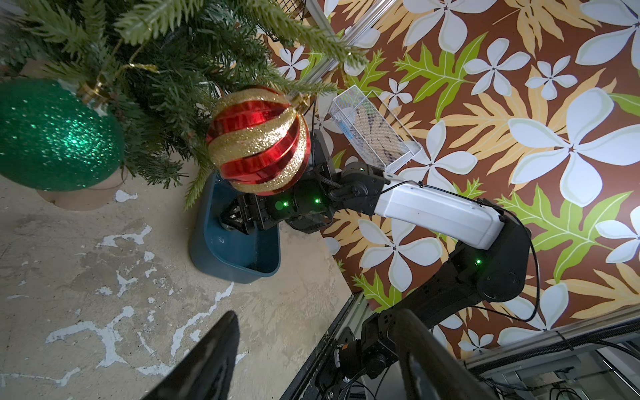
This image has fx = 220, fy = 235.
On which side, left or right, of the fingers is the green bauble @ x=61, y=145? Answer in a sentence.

The lateral correction needed for the green bauble @ x=61, y=145 is to the left.

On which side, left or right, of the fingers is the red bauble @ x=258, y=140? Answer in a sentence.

The lateral correction needed for the red bauble @ x=258, y=140 is to the left.

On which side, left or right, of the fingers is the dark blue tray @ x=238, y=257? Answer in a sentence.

The lateral correction needed for the dark blue tray @ x=238, y=257 is to the left.

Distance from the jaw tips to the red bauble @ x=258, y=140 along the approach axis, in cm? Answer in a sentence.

The red bauble @ x=258, y=140 lies ahead of the gripper tips, along the gripper axis, by 8.3 centimeters.

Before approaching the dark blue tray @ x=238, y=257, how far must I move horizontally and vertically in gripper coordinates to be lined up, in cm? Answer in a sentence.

The sideways and vertical offset from the gripper's axis to the dark blue tray @ x=238, y=257 is 16.2 centimeters left and 21.8 centimeters down.

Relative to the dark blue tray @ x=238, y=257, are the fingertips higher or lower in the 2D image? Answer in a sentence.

The fingertips are lower in the 2D image.

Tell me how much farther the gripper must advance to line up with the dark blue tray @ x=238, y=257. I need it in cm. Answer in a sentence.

The approach-axis offset between the TCP and the dark blue tray @ x=238, y=257 is 29.1 centimeters.

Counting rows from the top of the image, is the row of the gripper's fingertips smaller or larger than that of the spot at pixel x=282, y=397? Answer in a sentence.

The row number is smaller for the gripper's fingertips.

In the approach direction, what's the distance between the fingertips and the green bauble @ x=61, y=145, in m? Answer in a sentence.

The approach depth from the fingertips to the green bauble @ x=61, y=145 is about 0.050 meters.

